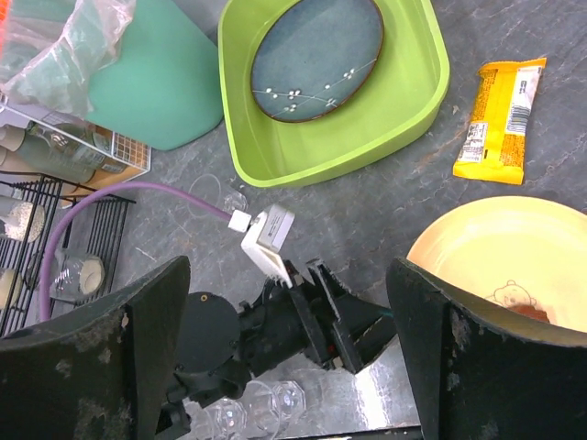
Measured from the camera, point (561, 258) is 327mm away.
Measured point to point, point (215, 346) and point (362, 316) are 138mm apart.
Point (74, 59) sits 414mm from the camera.
Taking depth into account, point (333, 71) and point (433, 359) are 474mm apart.
Looking through the camera, point (240, 229) is about 337mm away.
